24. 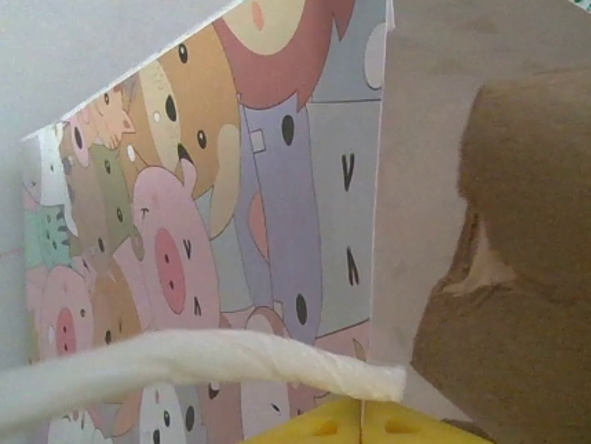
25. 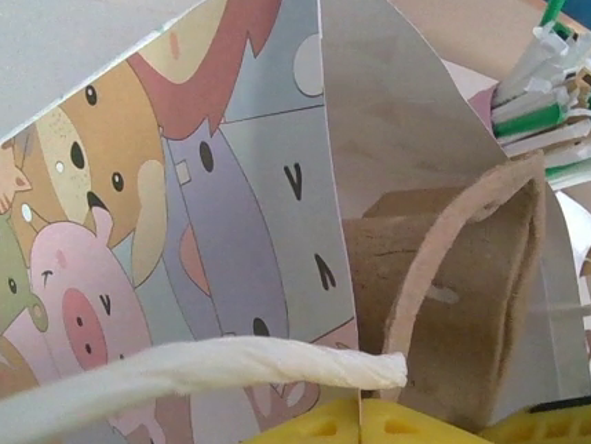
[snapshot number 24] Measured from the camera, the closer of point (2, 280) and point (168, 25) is point (2, 280).
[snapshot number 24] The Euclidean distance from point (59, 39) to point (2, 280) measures 6.2 in.
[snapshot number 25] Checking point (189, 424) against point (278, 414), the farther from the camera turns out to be point (189, 424).
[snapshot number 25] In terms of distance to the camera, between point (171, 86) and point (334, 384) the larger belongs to point (171, 86).
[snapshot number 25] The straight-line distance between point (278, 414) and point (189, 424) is 1.3 in.
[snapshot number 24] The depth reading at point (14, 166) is 13.1 in.
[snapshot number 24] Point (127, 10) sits 15.5 in from the camera.
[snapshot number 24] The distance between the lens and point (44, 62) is 14.0 in.
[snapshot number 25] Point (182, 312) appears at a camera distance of 5.3 in.
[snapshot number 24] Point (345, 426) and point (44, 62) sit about 13.6 in from each other.
